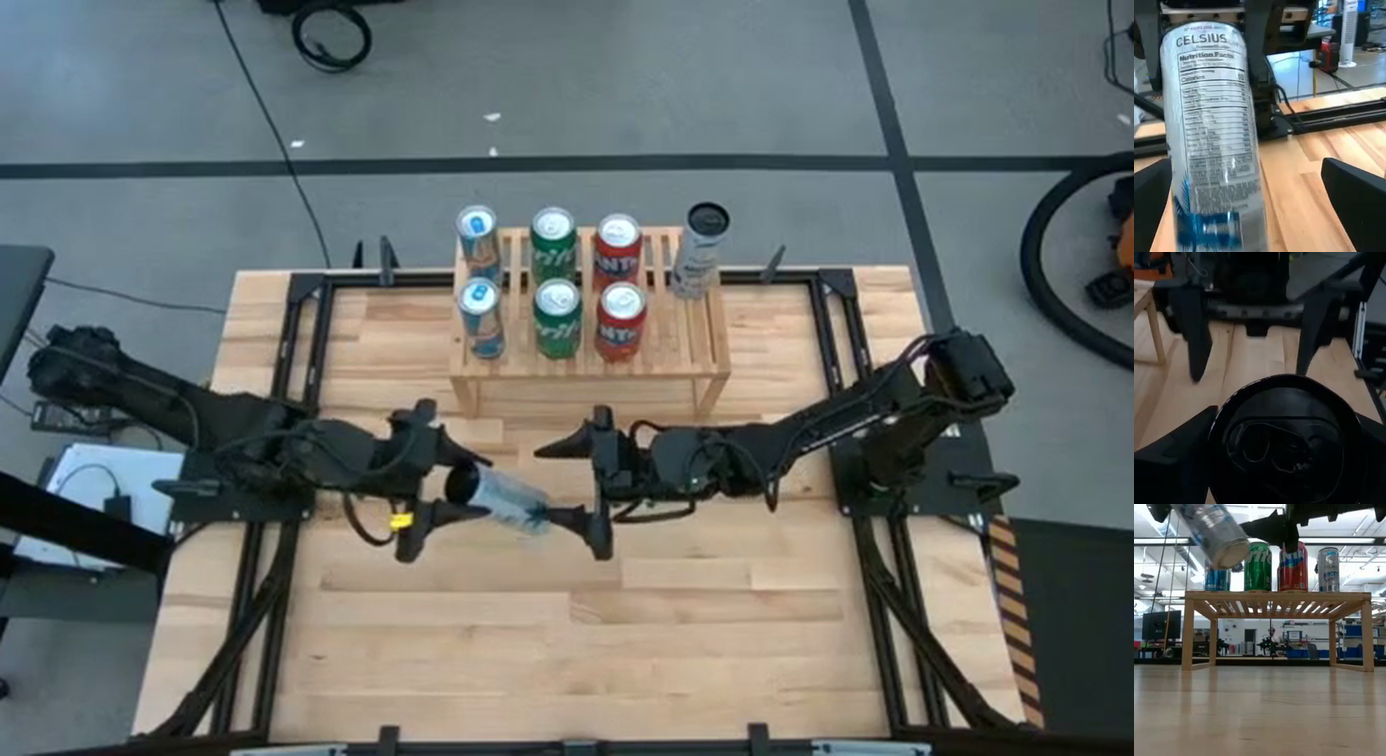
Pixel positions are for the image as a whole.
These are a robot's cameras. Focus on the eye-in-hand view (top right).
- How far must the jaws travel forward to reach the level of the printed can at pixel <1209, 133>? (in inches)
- 0.8 inches.
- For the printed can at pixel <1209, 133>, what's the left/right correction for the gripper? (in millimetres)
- Left by 21 millimetres.
